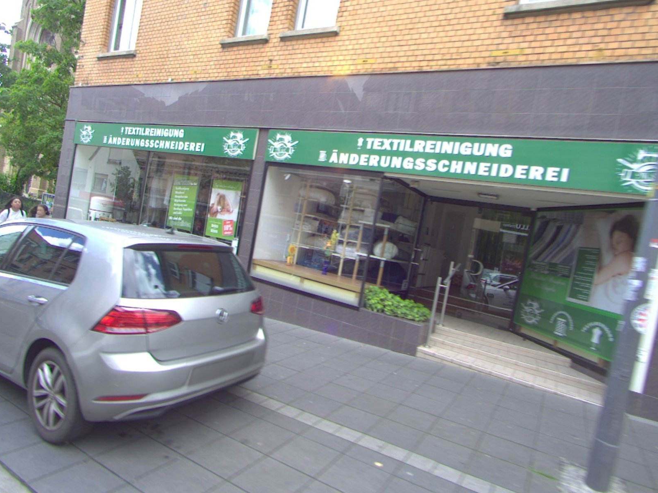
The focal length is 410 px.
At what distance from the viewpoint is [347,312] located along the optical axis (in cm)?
641

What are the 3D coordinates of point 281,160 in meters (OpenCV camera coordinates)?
(-0.85, -1.46, 7.19)

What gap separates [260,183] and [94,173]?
6.65 metres

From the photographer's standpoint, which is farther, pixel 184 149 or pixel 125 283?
pixel 184 149

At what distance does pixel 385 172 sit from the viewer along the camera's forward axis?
6.14 meters

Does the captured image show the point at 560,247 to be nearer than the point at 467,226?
Yes

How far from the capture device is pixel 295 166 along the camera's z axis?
707 centimetres

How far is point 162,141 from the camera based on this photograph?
29.1 feet

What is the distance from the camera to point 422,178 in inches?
235

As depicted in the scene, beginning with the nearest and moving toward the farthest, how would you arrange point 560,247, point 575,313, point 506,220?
point 575,313 → point 560,247 → point 506,220

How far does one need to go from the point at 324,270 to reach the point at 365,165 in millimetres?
2901

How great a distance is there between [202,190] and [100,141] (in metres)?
2.93

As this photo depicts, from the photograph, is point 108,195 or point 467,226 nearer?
point 108,195

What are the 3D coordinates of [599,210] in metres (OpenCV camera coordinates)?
(3.82, -0.49, 5.85)

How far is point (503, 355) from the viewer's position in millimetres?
5886

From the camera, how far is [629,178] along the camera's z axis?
4.70 meters

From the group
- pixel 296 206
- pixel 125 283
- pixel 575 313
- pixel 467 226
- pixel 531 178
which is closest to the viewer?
pixel 125 283

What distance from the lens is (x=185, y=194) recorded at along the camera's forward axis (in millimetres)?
9237

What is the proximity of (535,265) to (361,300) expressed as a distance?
3.09 m

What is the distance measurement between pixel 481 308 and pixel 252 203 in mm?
5085

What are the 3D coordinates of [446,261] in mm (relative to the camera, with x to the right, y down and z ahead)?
(3536, 448, 12348)

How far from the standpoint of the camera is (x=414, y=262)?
806 cm

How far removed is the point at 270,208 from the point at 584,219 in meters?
5.14
